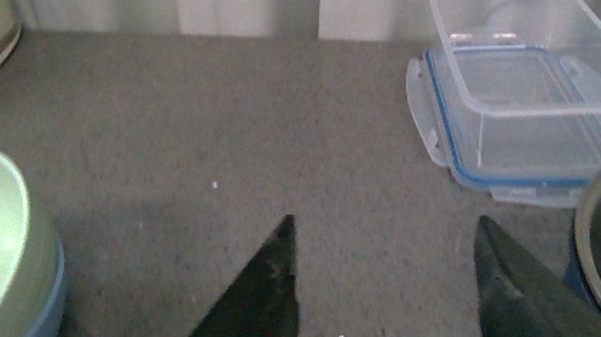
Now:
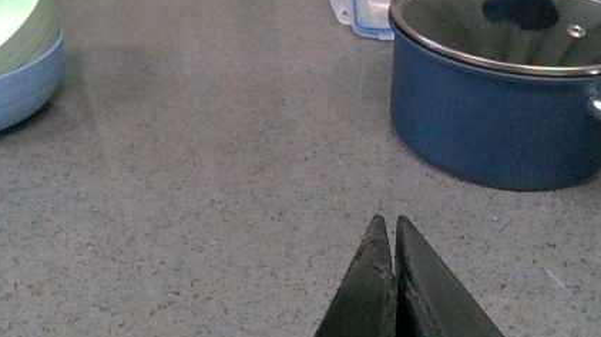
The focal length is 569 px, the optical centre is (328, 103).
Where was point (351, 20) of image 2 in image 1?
[447, 159]
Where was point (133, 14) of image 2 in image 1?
[153, 134]
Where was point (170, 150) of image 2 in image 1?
out of view
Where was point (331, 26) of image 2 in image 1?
[419, 161]
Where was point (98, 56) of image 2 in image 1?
[113, 223]
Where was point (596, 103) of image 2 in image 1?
out of view
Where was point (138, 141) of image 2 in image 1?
out of view
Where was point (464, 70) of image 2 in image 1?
out of view
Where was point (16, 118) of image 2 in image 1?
out of view
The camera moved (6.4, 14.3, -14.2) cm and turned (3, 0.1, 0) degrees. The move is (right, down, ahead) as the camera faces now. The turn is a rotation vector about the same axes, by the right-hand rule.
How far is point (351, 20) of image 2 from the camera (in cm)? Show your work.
Same point in image 1: (447, 159)
Lens distortion: small
Corrected for the turn = (447, 159) rotated by (-3, -0.1, 0) degrees = (447, 189)
Shift in y = 189 − 20 = 169 px
Pixels from centre = 189 − 103 = 86 px
Depth = (focal length × move down − pixels from centre × move ahead) ÷ shift = (569 × 14.3 − 86 × (-14.2)) ÷ 169 = (8136.7 − (-1221.2)) ÷ 169 = 9357.9 ÷ 169 = 55.4 cm
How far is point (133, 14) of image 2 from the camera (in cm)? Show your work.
Same point in image 1: (153, 134)
Lens distortion: small
Corrected for the turn = (153, 134) rotated by (-3, -0.1, 0) degrees = (151, 164)
Shift in y = 164 − 14 = 150 px
Pixels from centre = 164 − 103 = 61 px
Depth = (focal length × move down − pixels from centre × move ahead) ÷ shift = (569 × 14.3 − 61 × (-14.2)) ÷ 150 = (8136.7 − (-866.2)) ÷ 150 = 9002.9 ÷ 150 = 60.0 cm
